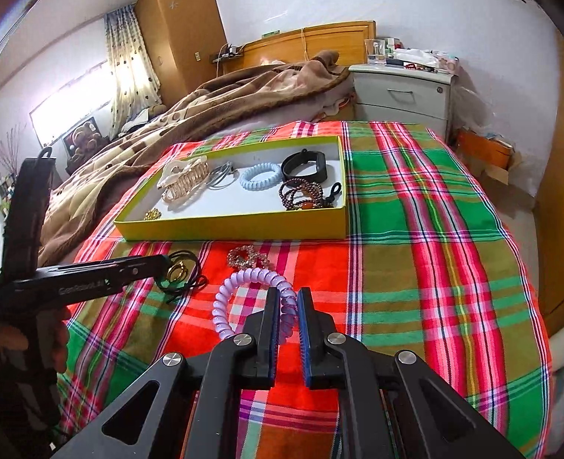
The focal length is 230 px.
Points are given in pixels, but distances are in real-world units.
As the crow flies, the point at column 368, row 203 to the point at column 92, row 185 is 89.3 cm.
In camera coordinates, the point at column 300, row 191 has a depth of 24.4 cm.
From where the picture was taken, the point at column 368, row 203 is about 21.4 cm away.
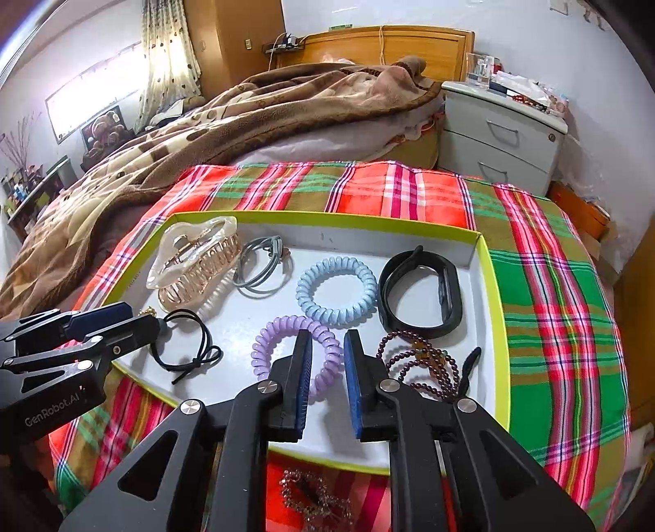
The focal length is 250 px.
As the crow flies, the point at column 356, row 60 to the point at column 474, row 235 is 143.7 cm.
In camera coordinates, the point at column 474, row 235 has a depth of 15.5 cm.
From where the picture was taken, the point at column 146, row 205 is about 36.5 cm away.
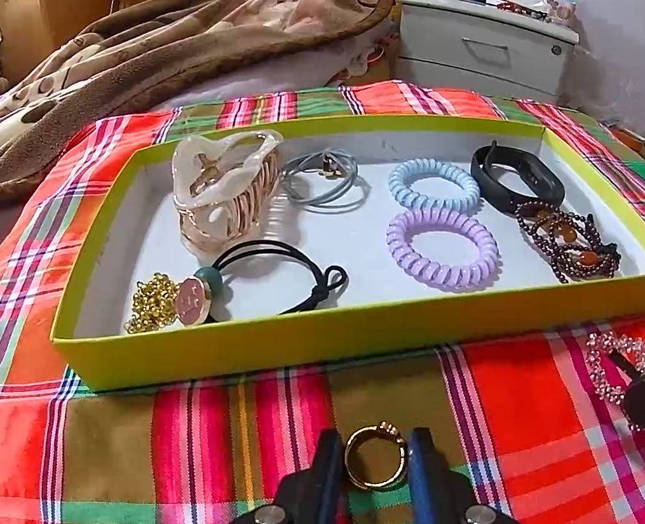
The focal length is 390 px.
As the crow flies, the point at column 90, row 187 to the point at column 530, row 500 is 31.8 cm.
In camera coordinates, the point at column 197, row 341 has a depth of 12.1 cm.
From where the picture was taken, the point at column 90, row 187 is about 25.2 cm away.
